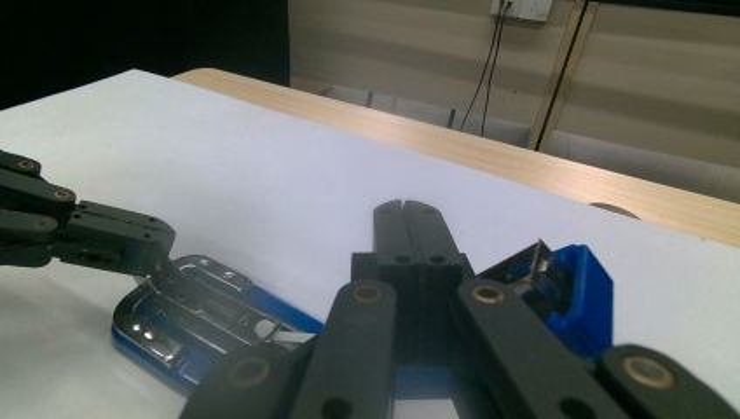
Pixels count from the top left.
Operator: Does the camera see the magazine channel seen at (196, 301) from a shorter distance than point (28, 27)?
Robot: Yep.
Operator: From the camera, how far is point (545, 126)?
Robot: 130.6 cm.
Operator: How far is it from the magazine channel seen at (196, 301) over to point (28, 27)?
Robot: 74.2 cm.
